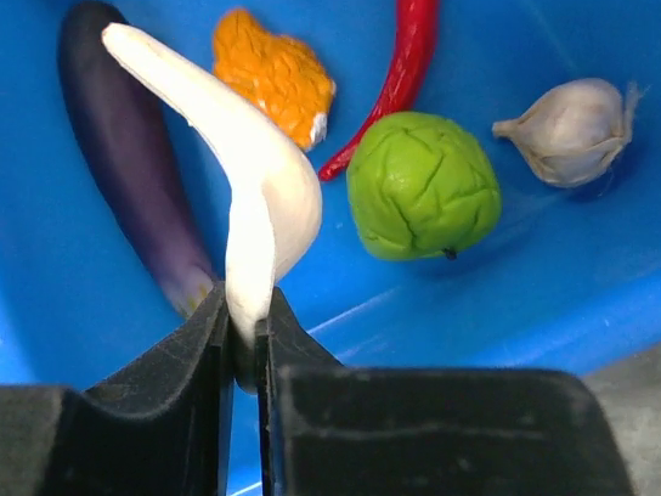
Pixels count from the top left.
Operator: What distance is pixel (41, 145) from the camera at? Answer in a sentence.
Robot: The camera sees pixel (41, 145) at a depth of 238 mm.
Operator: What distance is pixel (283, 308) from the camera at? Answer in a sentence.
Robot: The camera sees pixel (283, 308) at a depth of 120 mm.
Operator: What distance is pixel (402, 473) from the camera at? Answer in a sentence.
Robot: The camera sees pixel (402, 473) at a depth of 31 mm.
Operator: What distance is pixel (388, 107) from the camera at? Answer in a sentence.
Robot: The camera sees pixel (388, 107) at a depth of 272 mm.
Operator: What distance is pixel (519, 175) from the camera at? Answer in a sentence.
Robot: The camera sees pixel (519, 175) at a depth of 285 mm.
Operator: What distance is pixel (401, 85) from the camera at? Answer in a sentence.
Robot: The camera sees pixel (401, 85) at a depth of 270 mm.
